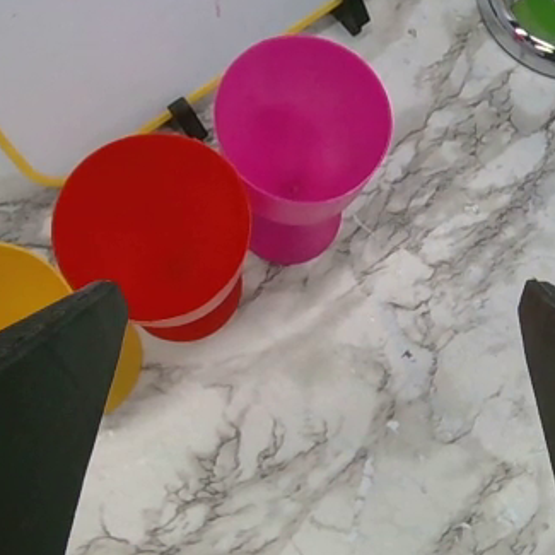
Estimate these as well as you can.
### Is the red cup at (151, 212)'s pixel column index in the image higher than the magenta cup at (303, 110)'s?
No

### If a scanner read this picture from top to bottom, which of the magenta cup at (303, 110) or the red cup at (151, 212) would get scanned last?
The red cup

### If a robot sorting these two by position mixed up its rule and ordered them left-to-right instead of right-to-left, which comes first, the red cup at (151, 212) or the magenta cup at (303, 110)?
The red cup

